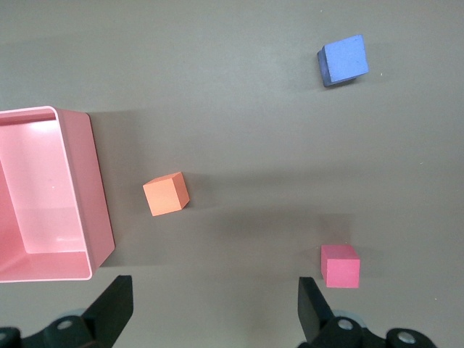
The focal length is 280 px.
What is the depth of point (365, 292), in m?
0.581
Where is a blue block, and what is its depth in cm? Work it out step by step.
Position in the image: (342, 58)
Edge pixels: (320, 67), (364, 54)
Apparent size = sqrt((364 - 320)^2 + (67 - 54)^2) = 46 px
Real size ≈ 7.0 cm
Depth = focal length * real size / apparent size = 280 * 7.0 / 46 = 42.6 cm
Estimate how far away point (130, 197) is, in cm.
59.6
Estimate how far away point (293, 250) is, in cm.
57.9
